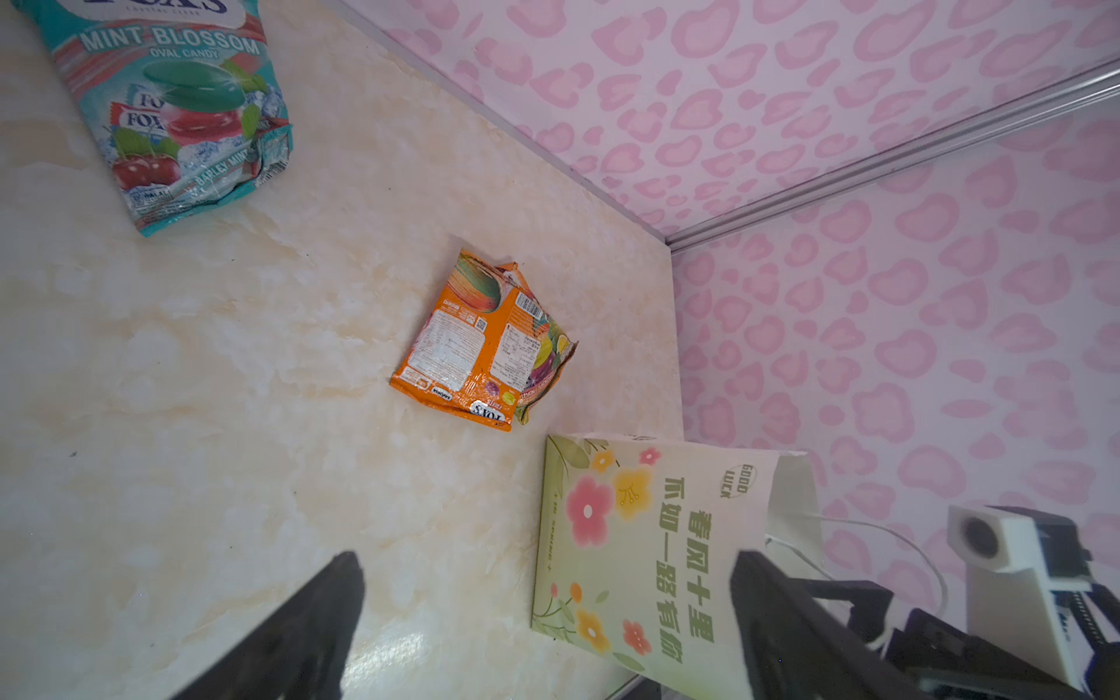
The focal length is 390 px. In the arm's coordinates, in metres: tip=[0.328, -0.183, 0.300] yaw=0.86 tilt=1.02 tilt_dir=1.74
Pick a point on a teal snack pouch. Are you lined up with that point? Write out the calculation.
Teal snack pouch: at (165, 66)
Going straight down, the gripper lands at: (254, 498)
Offset right in the image ≈ -0.096 m
Offset up in the image ≈ 0.260 m
Image right, in the arm's axes = (cos(yaw), sin(yaw)) = (cos(0.86), sin(0.86)) = (0.652, 0.758)
Image up, in the arm's axes = (-sin(yaw), cos(yaw)) = (-0.758, 0.652)
Move = offset right × image right + offset up × image up = -0.096 × (0.652, 0.758) + 0.260 × (-0.758, 0.652) = (-0.260, 0.097) m
New position = tip + move = (0.328, -0.183) + (-0.260, 0.097) = (0.068, -0.086) m
Distance to move = √((-0.260)² + 0.097²) = 0.278 m
Lined up (within 0.02 m)? 0.278 ≥ 0.02, so no
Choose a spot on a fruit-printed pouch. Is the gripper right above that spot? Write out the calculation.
Fruit-printed pouch: at (492, 351)
Going straight down, the gripper lands at: (254, 498)
Offset right in the image ≈ 0.179 m
Offset up in the image ≈ 0.128 m
Image right, in the arm's axes = (cos(yaw), sin(yaw)) = (cos(0.86), sin(0.86)) = (0.652, 0.758)
Image up, in the arm's axes = (-sin(yaw), cos(yaw)) = (-0.758, 0.652)
Move = offset right × image right + offset up × image up = 0.179 × (0.652, 0.758) + 0.128 × (-0.758, 0.652) = (0.020, 0.219) m
New position = tip + move = (0.328, -0.183) + (0.020, 0.219) = (0.348, 0.036) m
Distance to move = √(0.020² + 0.219²) = 0.220 m
Lined up (within 0.02 m)? 0.220 ≥ 0.02, so no
